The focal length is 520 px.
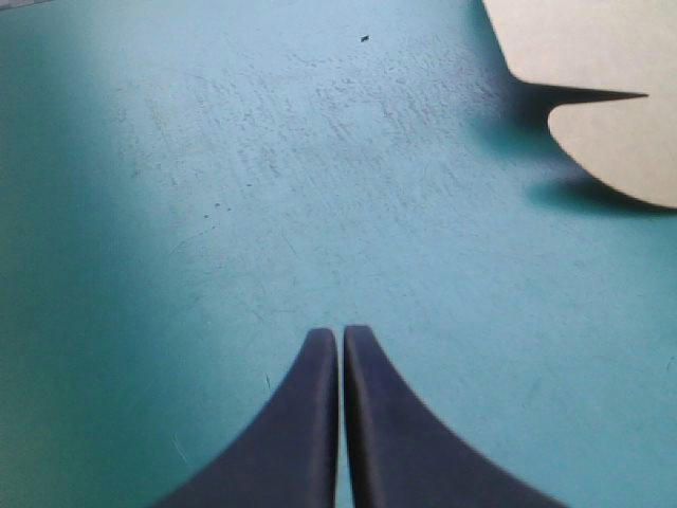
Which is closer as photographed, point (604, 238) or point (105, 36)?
point (604, 238)

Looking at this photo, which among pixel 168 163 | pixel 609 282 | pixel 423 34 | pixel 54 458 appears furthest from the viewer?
pixel 423 34

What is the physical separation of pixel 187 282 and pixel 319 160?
0.149 m

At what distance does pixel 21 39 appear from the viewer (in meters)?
0.573

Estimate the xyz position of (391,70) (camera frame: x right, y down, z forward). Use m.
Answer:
(0.057, -0.156, 0.518)

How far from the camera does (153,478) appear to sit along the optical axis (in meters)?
0.264

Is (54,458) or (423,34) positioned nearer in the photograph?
(54,458)

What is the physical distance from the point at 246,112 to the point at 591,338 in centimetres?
33.0

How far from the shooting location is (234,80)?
511 millimetres

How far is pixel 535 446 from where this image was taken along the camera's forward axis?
0.271 m

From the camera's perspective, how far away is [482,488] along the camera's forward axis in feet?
0.198

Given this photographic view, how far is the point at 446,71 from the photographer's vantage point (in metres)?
0.514

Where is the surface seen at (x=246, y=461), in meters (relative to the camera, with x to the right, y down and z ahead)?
(-0.011, 0.030, 0.068)

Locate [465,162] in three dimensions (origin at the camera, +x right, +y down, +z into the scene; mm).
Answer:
(106, -53, 422)

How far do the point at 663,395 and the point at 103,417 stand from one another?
0.305 metres

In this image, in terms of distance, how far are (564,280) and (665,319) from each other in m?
0.060

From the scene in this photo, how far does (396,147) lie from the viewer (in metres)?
0.436

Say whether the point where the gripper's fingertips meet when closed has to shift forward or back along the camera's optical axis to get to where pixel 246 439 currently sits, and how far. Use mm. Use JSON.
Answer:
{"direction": "back", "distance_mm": 46}

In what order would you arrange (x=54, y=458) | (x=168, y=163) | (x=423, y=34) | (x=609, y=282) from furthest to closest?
(x=423, y=34) > (x=168, y=163) > (x=609, y=282) > (x=54, y=458)

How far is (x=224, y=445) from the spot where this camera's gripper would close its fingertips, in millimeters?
184

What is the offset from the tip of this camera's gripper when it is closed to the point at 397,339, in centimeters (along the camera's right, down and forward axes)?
(3.6, 3.5, 19.4)

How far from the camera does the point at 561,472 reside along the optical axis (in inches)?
10.33

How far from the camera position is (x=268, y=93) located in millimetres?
496

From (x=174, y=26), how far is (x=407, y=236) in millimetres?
392

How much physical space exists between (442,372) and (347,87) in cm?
29.9

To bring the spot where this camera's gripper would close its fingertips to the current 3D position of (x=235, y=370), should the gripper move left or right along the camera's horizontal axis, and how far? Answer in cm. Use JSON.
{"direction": "left", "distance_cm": 5.9}

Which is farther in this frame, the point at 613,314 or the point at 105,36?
the point at 105,36
